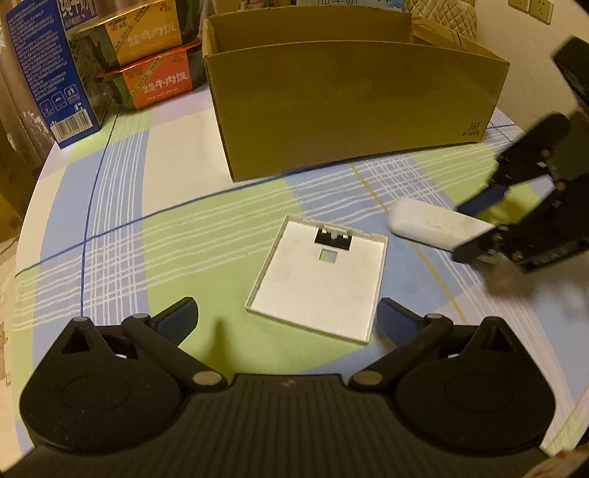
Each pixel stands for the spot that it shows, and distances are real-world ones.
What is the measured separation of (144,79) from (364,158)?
34.2cm

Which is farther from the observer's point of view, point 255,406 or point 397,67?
point 397,67

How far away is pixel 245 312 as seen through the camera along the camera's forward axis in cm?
18.7

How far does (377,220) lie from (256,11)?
1.046 ft

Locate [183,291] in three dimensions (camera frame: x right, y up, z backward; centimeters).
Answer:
(-8.1, -4.5, -19.7)

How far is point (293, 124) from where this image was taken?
223mm

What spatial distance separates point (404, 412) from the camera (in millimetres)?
45

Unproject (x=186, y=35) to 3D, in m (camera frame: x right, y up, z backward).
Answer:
(-0.154, 0.301, -0.316)

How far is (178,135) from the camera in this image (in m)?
0.320

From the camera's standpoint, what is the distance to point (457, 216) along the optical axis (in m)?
0.208

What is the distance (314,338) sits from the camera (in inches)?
6.85

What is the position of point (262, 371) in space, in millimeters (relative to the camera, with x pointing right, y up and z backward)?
(-17, -90, -161)

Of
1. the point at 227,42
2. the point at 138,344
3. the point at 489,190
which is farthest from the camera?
the point at 227,42

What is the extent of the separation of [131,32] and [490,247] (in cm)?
47.4

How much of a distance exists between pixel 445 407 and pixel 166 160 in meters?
0.327

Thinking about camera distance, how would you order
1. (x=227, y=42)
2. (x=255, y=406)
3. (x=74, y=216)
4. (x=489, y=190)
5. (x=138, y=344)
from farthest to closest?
(x=227, y=42), (x=74, y=216), (x=489, y=190), (x=138, y=344), (x=255, y=406)

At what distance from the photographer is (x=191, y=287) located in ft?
0.653

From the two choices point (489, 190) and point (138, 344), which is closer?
point (138, 344)

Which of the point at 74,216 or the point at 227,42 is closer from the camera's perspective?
the point at 74,216

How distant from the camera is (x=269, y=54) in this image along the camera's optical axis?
0.165m

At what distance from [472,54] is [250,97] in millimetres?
226

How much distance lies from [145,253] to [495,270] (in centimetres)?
31.1

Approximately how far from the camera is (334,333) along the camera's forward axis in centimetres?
17.2
